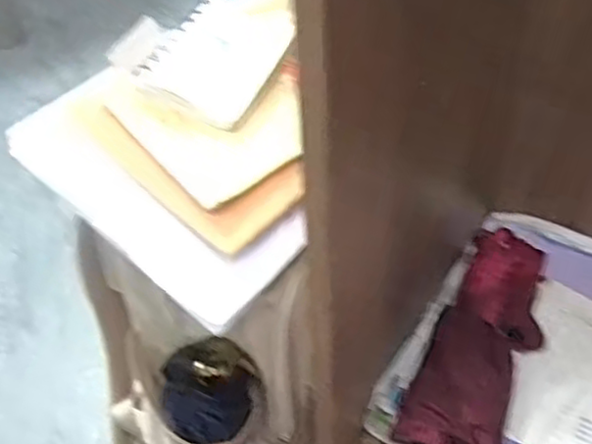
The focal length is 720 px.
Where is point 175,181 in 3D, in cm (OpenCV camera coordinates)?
(-8.2, -2.8, 48.8)

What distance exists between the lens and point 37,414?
112.7 centimetres

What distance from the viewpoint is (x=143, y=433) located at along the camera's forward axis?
0.729 meters

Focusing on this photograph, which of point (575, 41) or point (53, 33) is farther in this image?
point (53, 33)

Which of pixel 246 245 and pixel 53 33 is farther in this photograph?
pixel 53 33

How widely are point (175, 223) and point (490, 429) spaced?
0.908 ft

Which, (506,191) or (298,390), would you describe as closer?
(298,390)

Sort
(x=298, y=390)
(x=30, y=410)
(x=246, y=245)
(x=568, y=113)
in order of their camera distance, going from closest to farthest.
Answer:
(x=246, y=245), (x=298, y=390), (x=568, y=113), (x=30, y=410)

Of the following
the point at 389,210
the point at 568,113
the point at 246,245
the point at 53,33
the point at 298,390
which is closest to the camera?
the point at 246,245

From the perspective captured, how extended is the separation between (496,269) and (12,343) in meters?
0.911

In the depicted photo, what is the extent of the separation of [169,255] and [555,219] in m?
0.425

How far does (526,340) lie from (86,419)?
0.738 meters

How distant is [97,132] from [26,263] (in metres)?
0.930

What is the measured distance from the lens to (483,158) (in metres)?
0.699

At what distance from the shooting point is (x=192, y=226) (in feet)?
1.560

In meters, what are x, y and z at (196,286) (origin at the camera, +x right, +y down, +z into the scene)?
(-0.066, 0.043, 0.471)

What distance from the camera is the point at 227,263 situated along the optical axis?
1.554 feet

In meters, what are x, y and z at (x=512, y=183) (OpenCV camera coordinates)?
(0.212, -0.038, 0.714)

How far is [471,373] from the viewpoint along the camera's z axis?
1.815 ft

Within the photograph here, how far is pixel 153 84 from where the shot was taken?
0.531m

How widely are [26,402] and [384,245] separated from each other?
721 mm

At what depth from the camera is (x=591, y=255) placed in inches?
28.61

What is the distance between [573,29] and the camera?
599 millimetres
